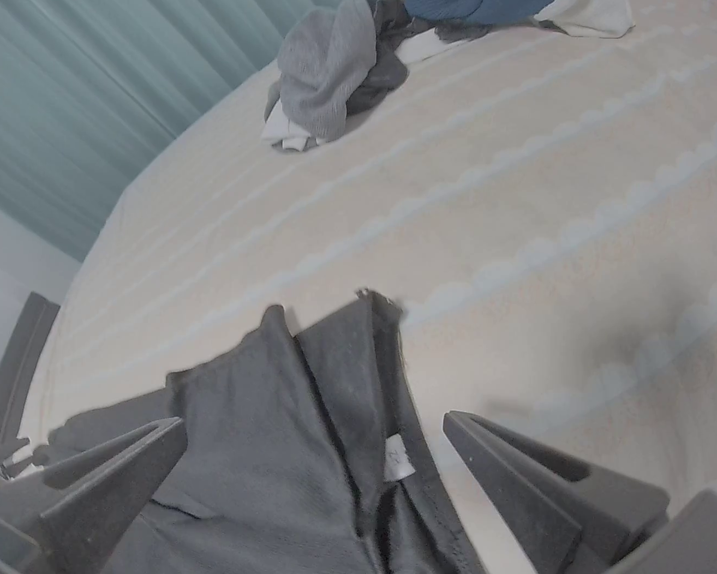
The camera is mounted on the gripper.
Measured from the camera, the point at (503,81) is 235 mm away.
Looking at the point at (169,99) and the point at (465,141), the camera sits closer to the point at (465,141).
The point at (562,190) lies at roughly 162 mm from the camera.
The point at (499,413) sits 125 mm from the camera.
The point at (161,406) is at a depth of 213 mm.
